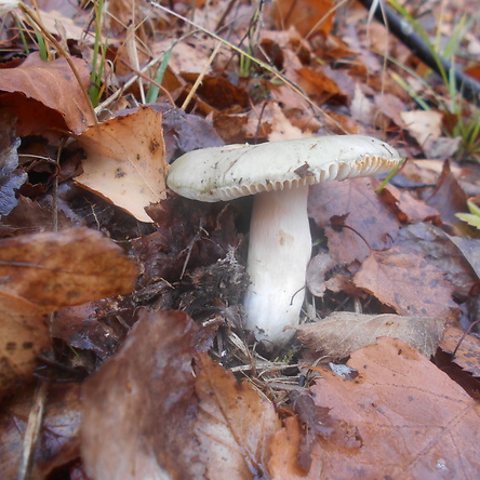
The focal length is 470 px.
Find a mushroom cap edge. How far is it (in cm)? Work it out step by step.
Location: (278, 165)
Endpoints: (168, 178), (397, 152)
Size in pixels = sqrt((397 - 168)^2 + (178 - 152)^2) = 230 px
Actual size ≈ 6.4 cm
Distance from the camera = focal length * actual size / size in pixels = 470 * 6.4 / 230 = 13.1 cm
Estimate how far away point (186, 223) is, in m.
0.154
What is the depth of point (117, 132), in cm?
14.4
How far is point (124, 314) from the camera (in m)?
0.131
